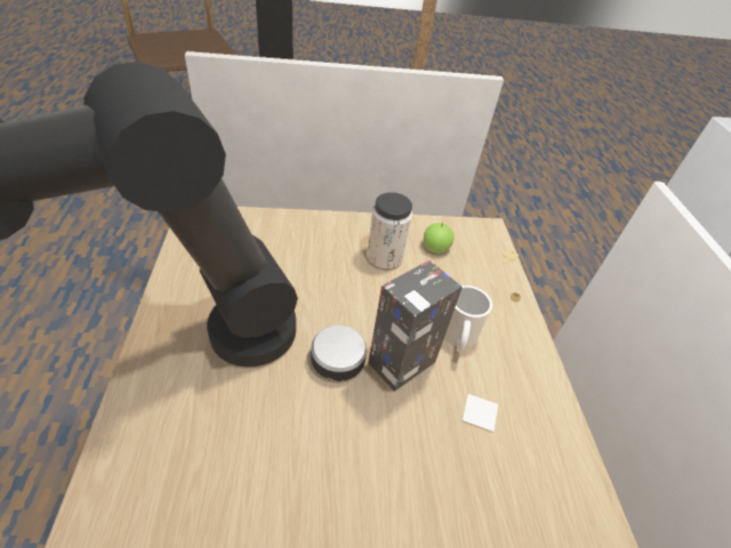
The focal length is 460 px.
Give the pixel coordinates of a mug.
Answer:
(465, 322)

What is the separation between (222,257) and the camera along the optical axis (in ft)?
1.806

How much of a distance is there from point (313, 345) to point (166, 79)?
0.400m

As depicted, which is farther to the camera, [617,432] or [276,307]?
[617,432]

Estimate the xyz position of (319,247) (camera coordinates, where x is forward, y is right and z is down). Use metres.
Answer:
(0.898, -0.090, -0.052)

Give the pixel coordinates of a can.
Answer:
[338, 353]

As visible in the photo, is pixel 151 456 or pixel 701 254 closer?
pixel 151 456

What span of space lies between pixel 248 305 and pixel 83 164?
0.251 metres

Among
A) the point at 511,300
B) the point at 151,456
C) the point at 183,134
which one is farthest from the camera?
the point at 511,300

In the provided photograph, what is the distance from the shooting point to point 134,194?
1.383 feet

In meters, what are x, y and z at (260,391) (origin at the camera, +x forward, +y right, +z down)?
(0.668, -0.152, 0.170)

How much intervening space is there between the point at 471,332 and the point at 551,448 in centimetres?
19.7

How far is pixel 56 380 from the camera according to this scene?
142.2 cm

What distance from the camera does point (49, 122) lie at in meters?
0.430

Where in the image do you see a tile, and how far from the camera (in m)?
[480,412], 0.673 m

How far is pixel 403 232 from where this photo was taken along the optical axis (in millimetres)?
812

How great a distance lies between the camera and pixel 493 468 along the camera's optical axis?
2.033 feet

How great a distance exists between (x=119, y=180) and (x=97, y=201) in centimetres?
191.7

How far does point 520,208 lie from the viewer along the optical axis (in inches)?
91.32

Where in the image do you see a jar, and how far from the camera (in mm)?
(388,230), 799 mm

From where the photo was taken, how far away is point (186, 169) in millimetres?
433
